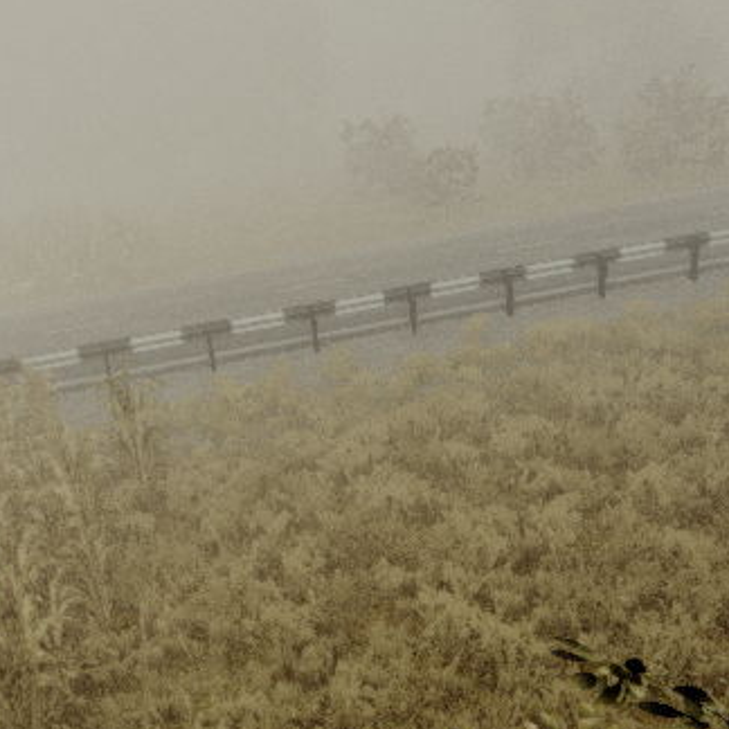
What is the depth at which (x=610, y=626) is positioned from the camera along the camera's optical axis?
21.8 ft

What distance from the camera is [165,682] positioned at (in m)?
6.12

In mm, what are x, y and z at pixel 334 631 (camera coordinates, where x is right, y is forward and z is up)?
(-321, 6778, -2517)

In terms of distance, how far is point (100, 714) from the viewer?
5.50m

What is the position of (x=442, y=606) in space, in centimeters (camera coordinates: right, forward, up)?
(67, 693, -227)

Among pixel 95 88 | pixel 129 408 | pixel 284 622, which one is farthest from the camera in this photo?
pixel 95 88

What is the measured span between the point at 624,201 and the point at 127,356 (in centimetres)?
1828

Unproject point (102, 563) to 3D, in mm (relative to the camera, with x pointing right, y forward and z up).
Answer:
(-2588, 6693, -1969)

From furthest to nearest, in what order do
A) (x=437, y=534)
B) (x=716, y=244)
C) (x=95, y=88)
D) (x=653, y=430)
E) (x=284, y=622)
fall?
(x=95, y=88) > (x=716, y=244) > (x=653, y=430) > (x=437, y=534) > (x=284, y=622)

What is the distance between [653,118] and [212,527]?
25.3 meters

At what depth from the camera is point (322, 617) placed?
655 cm

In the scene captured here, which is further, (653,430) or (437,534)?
(653,430)

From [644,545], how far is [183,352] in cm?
959

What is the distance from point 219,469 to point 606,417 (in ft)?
17.6

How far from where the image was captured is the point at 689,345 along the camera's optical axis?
12.1 metres

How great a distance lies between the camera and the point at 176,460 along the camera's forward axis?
32.8 ft

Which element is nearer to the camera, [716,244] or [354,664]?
[354,664]

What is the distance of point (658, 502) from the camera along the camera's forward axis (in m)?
8.43

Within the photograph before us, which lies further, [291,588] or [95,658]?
[291,588]

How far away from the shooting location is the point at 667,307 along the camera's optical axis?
15.1 m

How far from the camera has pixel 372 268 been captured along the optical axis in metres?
19.2
